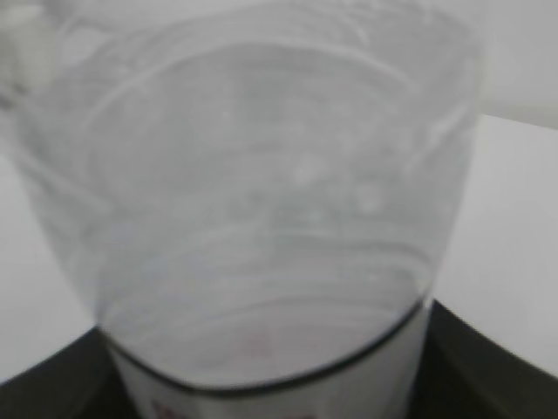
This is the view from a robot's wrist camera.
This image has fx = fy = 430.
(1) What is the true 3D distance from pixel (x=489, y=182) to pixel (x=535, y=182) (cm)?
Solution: 2.5 cm.
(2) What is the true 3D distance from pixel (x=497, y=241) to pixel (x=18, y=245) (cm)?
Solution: 29.5 cm.
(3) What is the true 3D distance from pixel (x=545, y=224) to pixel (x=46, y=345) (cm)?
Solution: 26.4 cm.
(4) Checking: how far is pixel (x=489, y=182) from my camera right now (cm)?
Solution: 26.0 cm.
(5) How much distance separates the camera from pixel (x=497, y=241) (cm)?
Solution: 22.2 cm.
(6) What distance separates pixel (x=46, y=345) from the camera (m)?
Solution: 0.217 m.
